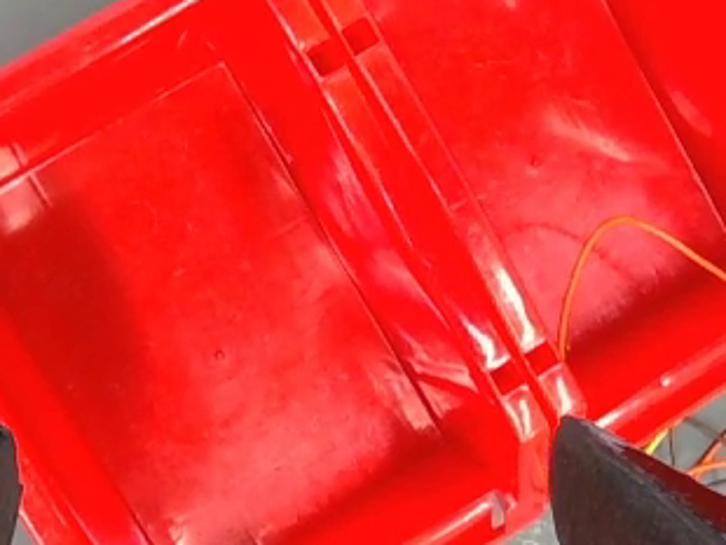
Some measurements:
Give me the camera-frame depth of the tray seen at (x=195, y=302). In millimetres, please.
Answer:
roughly 286 millimetres
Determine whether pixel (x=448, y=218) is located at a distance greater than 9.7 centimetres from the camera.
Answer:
yes
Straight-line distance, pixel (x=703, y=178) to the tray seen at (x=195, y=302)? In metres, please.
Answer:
roughly 0.176 metres
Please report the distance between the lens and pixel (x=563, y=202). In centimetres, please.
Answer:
roughly 31.5 centimetres
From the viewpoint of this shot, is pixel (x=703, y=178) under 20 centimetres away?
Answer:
no
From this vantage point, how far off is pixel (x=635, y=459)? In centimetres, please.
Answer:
roughly 12.3 centimetres
